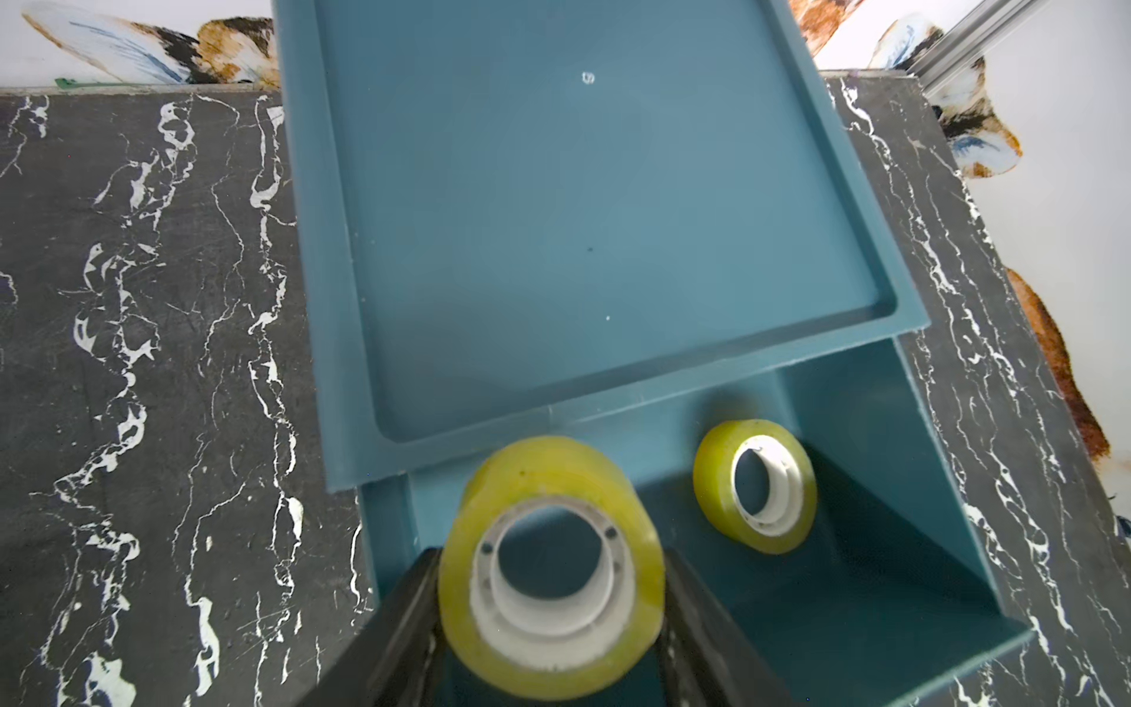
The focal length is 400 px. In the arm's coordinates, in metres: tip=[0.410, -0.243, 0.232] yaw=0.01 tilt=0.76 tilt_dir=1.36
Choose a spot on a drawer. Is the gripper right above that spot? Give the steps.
Drawer: pixel (918, 463)
Going straight down, the gripper lands at: (496, 496)
Error right in the picture ≈ 0.136 m
Error up in the picture ≈ 0.021 m
Picture right, in the arm's axes = (cos(yaw), sin(yaw)) = (cos(0.01), sin(0.01)) = (1.000, 0.010)
Picture up, in the arm's axes = (-sin(yaw), cos(yaw)) = (-0.010, 1.000)
Move = error right × picture right + error up × picture up = 0.136 × (1.000, 0.010) + 0.021 × (-0.010, 1.000) = (0.136, 0.022) m
Target = tip + move = (0.410, -0.243) + (0.136, 0.022) = (0.546, -0.221) m
Distance to move = √(0.136² + 0.022²) = 0.138 m
Lined up (within 0.02 m)? 0.138 ≥ 0.02, so no
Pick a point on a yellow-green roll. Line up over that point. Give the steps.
Yellow-green roll: pixel (549, 463)
Going straight down, the gripper lands at: (496, 496)
Error right in the picture ≈ -0.004 m
Error up in the picture ≈ 0.023 m
Picture right, in the arm's axes = (cos(yaw), sin(yaw)) = (cos(0.01), sin(0.01)) = (1.000, 0.010)
Picture up, in the arm's axes = (-sin(yaw), cos(yaw)) = (-0.010, 1.000)
Move = error right × picture right + error up × picture up = -0.004 × (1.000, 0.010) + 0.023 × (-0.010, 1.000) = (-0.004, 0.023) m
Target = tip + move = (0.410, -0.243) + (-0.004, 0.023) = (0.406, -0.220) m
Distance to move = √((-0.004)² + 0.023²) = 0.023 m
Lined up before moving (within 0.02 m)? 0.023 ≥ 0.02, so no
